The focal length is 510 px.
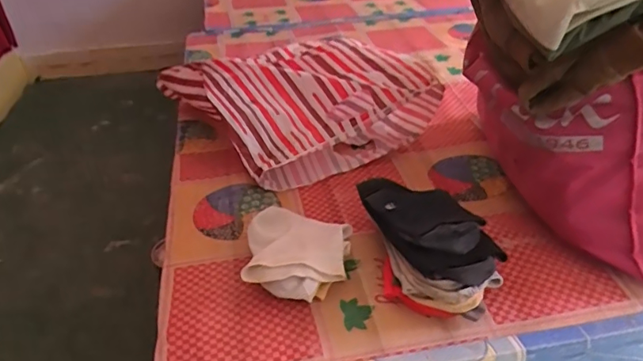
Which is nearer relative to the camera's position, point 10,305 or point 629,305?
point 629,305

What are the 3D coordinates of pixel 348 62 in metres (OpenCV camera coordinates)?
(0.041, -0.180, 0.788)

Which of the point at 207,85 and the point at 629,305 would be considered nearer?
the point at 629,305

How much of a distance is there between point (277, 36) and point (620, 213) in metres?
0.79

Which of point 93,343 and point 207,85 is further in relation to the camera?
point 93,343

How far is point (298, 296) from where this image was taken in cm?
51.1

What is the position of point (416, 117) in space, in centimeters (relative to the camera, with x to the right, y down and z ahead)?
(13.9, -9.1, 74.8)

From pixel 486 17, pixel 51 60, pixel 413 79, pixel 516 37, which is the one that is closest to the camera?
pixel 516 37

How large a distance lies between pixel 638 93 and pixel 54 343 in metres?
1.18

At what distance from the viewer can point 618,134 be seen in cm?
46.1

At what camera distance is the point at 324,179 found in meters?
0.70

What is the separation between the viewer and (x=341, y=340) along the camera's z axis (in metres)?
0.49

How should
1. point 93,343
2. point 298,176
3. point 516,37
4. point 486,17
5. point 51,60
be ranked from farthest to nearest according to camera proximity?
point 51,60 > point 93,343 > point 298,176 > point 486,17 > point 516,37

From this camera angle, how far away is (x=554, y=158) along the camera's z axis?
1.635 feet

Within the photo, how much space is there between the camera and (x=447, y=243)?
1.606 feet

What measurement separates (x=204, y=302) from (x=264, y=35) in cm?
72.4

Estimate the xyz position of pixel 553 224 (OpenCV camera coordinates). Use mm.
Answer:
(244, 46, 540)

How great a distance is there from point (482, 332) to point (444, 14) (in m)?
0.87

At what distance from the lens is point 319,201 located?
68.5 cm

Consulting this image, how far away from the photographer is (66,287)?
4.205 feet

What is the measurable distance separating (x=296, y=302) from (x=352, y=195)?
19.1 centimetres

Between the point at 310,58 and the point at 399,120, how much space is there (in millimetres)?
165

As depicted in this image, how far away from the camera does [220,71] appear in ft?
2.51
